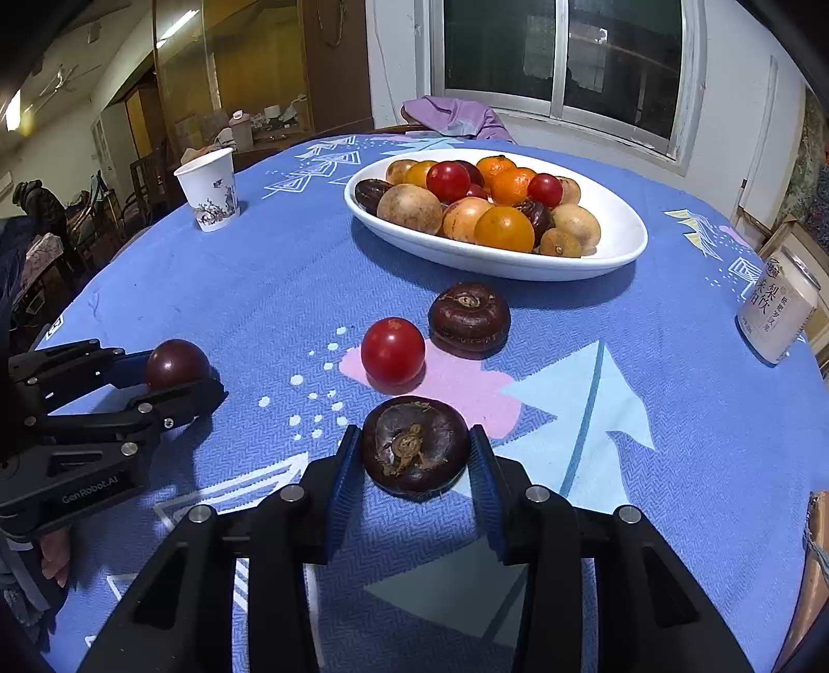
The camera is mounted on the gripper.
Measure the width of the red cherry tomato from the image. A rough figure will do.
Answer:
28 mm
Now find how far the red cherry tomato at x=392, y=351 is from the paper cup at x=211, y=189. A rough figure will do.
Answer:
297 mm
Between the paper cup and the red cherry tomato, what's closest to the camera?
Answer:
the red cherry tomato
